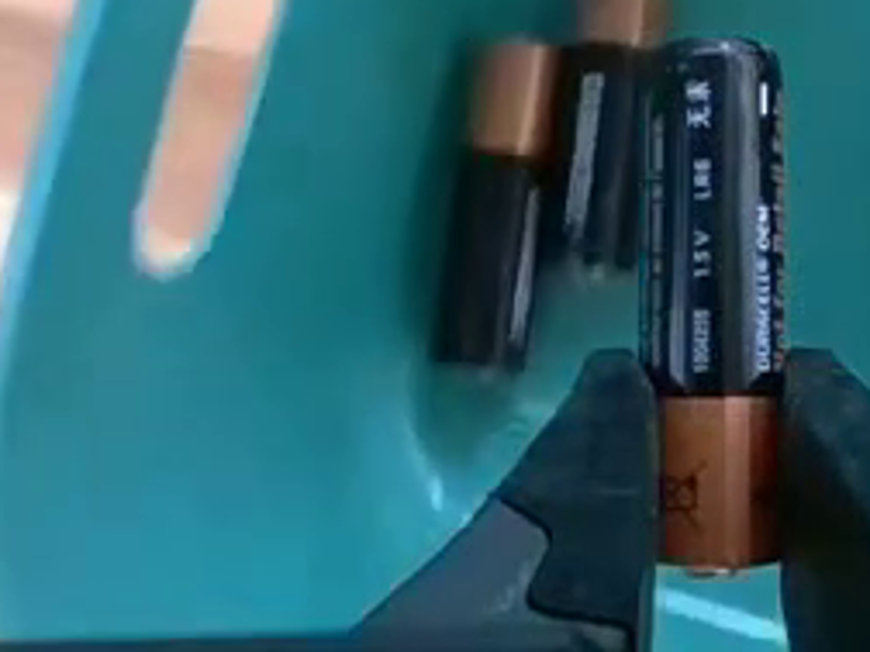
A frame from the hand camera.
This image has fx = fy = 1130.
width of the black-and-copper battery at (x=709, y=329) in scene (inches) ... 0.5
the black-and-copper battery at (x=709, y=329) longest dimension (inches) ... 1.9
